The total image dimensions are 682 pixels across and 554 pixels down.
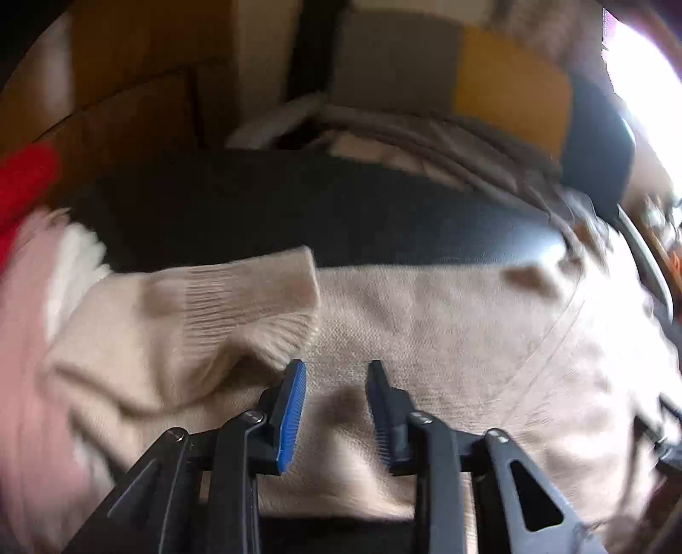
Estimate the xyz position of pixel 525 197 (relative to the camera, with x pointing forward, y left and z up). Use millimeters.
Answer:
(461, -440, 228)

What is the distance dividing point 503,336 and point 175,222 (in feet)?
0.954

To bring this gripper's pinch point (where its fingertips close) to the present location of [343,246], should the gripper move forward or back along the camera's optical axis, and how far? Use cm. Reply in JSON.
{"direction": "forward", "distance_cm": 6.7}

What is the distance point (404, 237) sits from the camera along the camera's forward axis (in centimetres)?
21.0

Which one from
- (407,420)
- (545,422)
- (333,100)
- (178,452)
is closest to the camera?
(178,452)

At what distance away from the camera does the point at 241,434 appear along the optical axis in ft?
0.225

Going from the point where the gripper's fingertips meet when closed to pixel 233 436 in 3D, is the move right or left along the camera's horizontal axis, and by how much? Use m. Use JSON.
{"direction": "left", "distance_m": 0.030}

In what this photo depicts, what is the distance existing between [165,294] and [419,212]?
0.227 meters

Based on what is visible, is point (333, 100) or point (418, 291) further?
point (333, 100)

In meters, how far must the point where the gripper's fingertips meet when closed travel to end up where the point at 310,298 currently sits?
0.040

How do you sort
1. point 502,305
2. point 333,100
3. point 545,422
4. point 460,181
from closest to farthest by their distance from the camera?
point 545,422, point 502,305, point 460,181, point 333,100

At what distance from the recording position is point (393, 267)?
0.184 m

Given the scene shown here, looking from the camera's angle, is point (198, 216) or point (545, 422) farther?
point (198, 216)

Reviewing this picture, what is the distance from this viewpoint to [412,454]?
0.068 meters

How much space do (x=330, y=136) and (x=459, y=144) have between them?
317 millimetres

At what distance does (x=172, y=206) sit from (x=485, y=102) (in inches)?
32.51

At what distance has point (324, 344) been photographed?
145 mm

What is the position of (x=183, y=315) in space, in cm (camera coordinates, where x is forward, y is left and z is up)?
(14.1, 9.1, -1.2)

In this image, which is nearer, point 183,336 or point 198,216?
point 183,336

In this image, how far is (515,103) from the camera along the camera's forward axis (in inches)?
19.19

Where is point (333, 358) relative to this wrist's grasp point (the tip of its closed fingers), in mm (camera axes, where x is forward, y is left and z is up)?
(10, 1, 1)

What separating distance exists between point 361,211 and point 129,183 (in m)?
0.342

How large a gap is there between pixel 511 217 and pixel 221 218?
0.318 metres

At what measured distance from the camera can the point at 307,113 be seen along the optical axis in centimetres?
57.4

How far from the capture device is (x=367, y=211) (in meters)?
0.230

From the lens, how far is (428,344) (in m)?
0.148

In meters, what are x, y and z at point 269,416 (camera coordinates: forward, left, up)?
(0.082, 0.022, -0.041)
